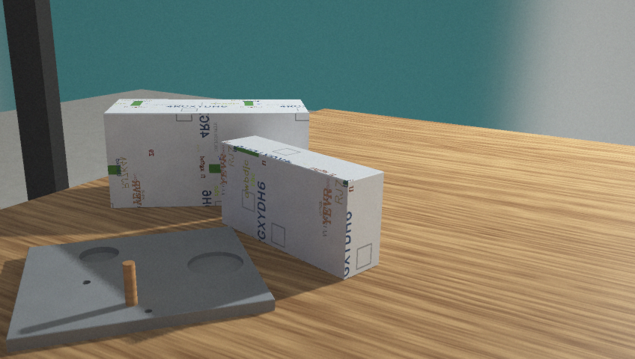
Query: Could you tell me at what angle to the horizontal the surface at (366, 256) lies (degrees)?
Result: 90 degrees
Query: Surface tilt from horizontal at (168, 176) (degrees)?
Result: 90 degrees
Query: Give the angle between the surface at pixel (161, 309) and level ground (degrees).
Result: 0 degrees
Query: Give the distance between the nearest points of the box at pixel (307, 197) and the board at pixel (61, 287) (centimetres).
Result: 1 centimetre
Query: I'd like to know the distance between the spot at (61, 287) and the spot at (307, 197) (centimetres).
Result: 19 centimetres
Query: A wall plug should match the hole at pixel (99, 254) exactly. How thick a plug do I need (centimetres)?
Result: 3 centimetres
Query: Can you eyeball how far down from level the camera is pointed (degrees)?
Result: 17 degrees
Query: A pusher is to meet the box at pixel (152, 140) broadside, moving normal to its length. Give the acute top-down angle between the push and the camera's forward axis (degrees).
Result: 8 degrees
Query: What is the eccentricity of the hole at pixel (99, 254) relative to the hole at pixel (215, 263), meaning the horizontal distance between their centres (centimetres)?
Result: 9 centimetres
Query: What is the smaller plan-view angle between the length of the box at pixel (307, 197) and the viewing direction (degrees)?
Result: 45 degrees
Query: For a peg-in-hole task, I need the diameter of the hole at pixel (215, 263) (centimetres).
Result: 4 centimetres
